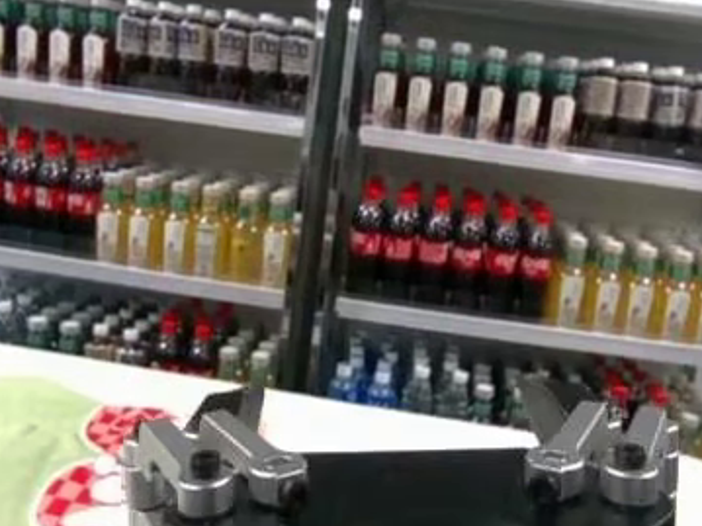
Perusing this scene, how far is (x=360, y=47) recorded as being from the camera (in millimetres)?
1248

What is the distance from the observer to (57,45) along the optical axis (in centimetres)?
139.9

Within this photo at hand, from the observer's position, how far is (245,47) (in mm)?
1372

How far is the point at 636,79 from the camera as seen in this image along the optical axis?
1.292 meters

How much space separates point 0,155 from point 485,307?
1099 millimetres

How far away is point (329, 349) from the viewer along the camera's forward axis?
1.374 m

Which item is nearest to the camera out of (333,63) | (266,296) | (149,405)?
(149,405)

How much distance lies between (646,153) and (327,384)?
0.834 metres

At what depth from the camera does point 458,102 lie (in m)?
1.331

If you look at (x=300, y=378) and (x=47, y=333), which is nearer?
(x=300, y=378)

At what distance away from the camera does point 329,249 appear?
1.271m

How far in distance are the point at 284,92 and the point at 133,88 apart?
328 mm

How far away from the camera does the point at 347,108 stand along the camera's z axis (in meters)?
1.236

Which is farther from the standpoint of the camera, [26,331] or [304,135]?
[26,331]

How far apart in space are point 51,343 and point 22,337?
0.064m

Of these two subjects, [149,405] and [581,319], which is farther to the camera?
[581,319]

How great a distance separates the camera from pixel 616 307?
132.4 centimetres

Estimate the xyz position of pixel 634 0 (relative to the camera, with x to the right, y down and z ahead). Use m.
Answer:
(0.577, -0.533, 1.280)

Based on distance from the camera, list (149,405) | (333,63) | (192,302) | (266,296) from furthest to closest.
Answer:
(192,302) > (266,296) > (333,63) > (149,405)

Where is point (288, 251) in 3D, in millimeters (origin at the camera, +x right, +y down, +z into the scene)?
(-132, -25, 1390)

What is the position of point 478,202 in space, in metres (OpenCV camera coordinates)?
(0.269, -0.128, 1.359)

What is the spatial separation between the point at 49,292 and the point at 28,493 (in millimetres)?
1365

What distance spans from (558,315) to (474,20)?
0.724 metres
